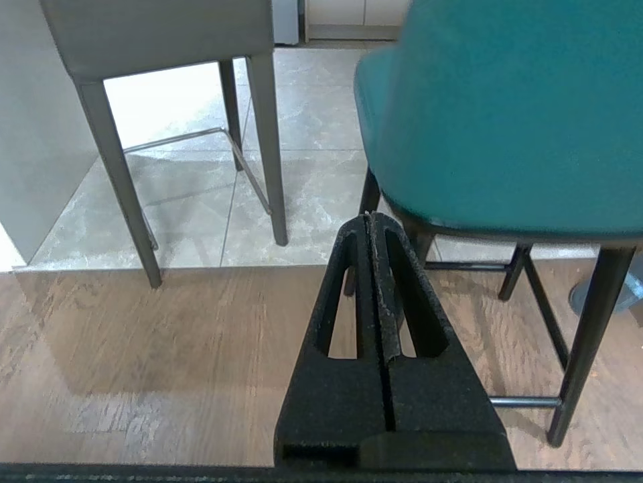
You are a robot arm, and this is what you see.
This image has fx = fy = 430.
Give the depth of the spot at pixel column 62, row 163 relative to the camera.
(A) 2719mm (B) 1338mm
B
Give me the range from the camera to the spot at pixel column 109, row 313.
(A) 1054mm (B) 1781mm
A
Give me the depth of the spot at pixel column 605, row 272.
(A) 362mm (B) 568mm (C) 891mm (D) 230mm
B
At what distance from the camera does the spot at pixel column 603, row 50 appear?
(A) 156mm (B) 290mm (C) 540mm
B
